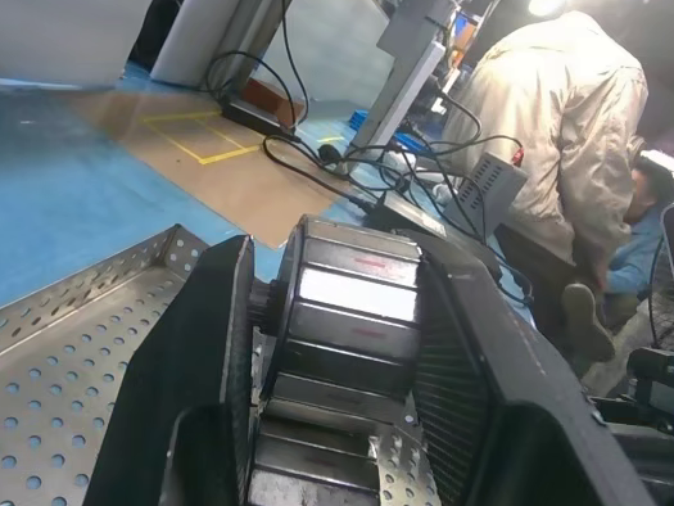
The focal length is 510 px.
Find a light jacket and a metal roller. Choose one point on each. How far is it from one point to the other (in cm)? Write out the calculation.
Light jacket: pixel (562, 136), depth ≈ 127.5 cm
Metal roller: pixel (349, 292), depth ≈ 8.4 cm
Difference across the image ≈ 76.6 cm
Depth difference = 127.5 − 8.4 = 119.1 cm
Distance = √(difference across the image² + depth difference²) = √(76.6² + 119.1²) = 141.6 cm
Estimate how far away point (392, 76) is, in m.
0.884
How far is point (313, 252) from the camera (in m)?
0.088
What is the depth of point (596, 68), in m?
1.251
